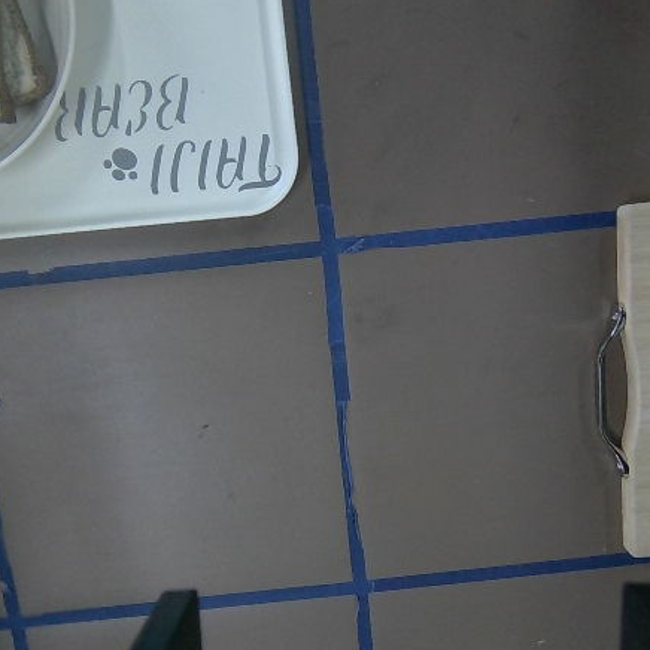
Prompt: What three-part shift, in the hand's frame, reaches the tray @ 99,203? A rough figure will do. Reply in plain English.
Response: Head 17cm left, 12cm up and 28cm forward.

